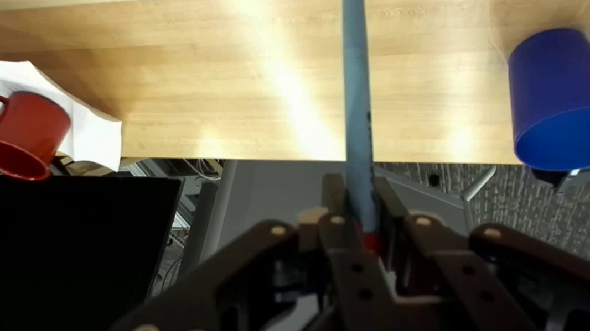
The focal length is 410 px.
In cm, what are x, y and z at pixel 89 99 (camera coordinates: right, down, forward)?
(-25.5, -8.3, 49.7)

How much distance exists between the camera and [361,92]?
0.153 m

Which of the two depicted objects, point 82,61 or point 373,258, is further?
point 82,61

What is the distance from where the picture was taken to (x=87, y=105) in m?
0.479

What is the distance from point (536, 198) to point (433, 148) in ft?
5.237

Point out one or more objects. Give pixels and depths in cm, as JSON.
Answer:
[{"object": "white paper sheet", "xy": [97, 137], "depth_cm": 55.2}, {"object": "blue cup", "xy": [560, 82], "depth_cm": 30.2}, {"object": "red mug", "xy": [35, 126], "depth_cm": 48.2}]

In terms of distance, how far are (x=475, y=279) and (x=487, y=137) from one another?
0.415m

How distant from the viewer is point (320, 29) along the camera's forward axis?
1.211ft

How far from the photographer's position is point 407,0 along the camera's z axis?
33.5 centimetres

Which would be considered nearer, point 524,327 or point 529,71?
point 524,327

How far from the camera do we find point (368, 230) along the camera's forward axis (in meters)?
0.147

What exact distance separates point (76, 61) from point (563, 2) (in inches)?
18.44

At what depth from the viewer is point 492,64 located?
0.380 metres

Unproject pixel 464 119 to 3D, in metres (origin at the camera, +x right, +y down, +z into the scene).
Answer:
(0.184, -0.051, 0.446)

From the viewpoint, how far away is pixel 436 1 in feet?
1.093

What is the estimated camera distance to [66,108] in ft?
1.680

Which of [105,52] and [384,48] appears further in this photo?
[105,52]

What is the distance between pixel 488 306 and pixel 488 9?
31.7 cm
